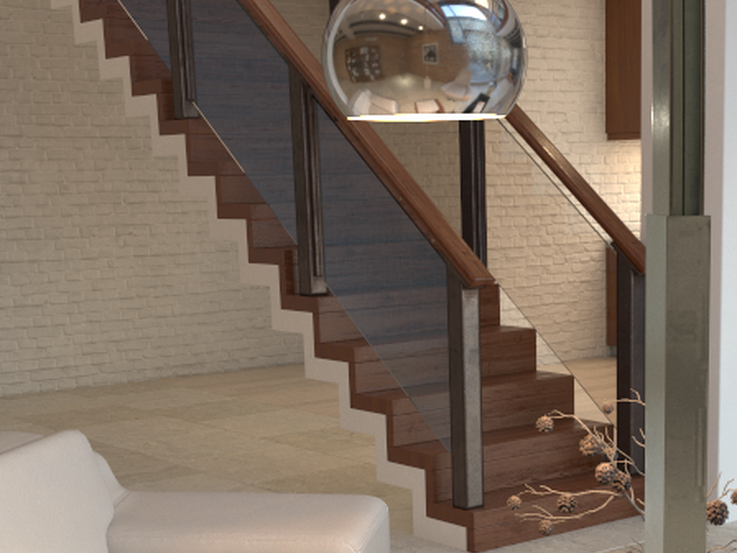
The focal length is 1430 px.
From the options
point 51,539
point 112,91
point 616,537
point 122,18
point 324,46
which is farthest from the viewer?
point 112,91

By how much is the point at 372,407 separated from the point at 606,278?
113 centimetres

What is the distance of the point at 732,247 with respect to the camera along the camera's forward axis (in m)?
5.63

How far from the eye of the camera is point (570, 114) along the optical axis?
10895 millimetres

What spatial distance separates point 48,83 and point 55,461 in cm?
681

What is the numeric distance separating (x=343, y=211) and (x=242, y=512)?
2.24m

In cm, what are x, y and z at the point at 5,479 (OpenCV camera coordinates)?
(-88, 50, 355)

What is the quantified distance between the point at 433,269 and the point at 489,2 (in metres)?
3.35

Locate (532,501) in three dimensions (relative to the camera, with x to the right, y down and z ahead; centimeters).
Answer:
(64, 87, 554)

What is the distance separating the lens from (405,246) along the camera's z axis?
224 inches

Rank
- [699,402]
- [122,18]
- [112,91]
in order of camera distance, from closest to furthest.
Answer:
[699,402] → [122,18] → [112,91]

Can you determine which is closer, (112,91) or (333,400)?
(333,400)

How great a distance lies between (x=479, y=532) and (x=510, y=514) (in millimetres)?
164

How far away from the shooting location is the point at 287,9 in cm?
790

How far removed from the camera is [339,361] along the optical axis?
19.8 feet

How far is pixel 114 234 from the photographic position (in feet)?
34.5

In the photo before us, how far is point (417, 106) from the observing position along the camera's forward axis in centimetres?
220

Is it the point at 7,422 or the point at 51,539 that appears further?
the point at 7,422

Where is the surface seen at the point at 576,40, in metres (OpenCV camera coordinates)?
(1.55, -1.72, 10.91)

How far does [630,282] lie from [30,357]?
216 inches

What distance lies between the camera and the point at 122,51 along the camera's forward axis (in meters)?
7.38

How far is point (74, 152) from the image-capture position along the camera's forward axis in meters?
10.4
